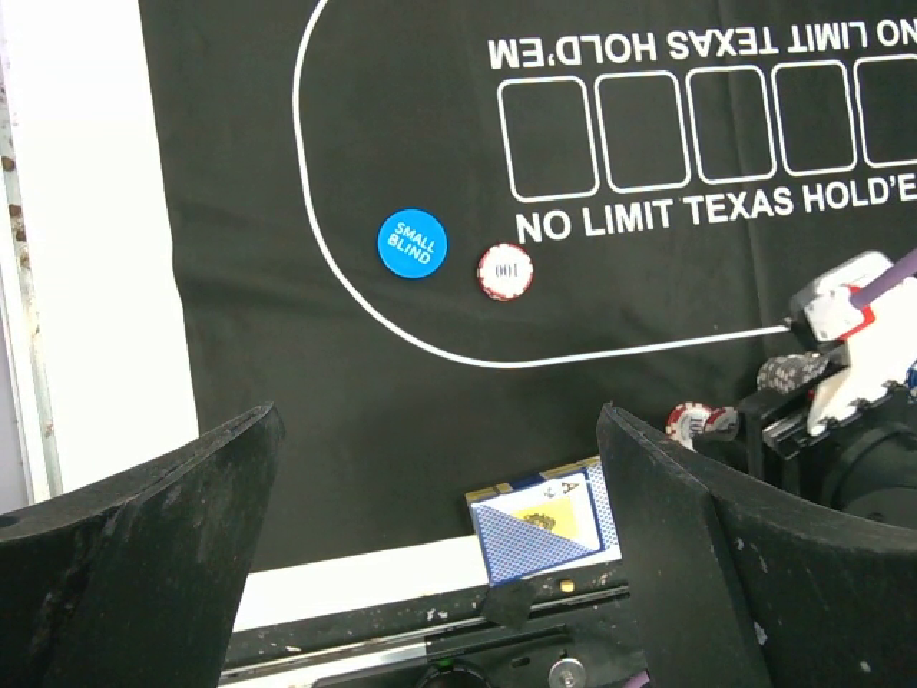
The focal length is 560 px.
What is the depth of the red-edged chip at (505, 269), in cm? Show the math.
Actual size ≈ 4.1 cm
Edges: (505, 244), (505, 300)
Size in the image = 300 - 244 = 56 px
Distance = focal length × actual size / size in the image = 560 × 4.1 / 56 = 41.0 cm
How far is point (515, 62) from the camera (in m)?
0.43
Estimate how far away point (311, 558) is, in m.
0.40
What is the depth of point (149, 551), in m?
0.09
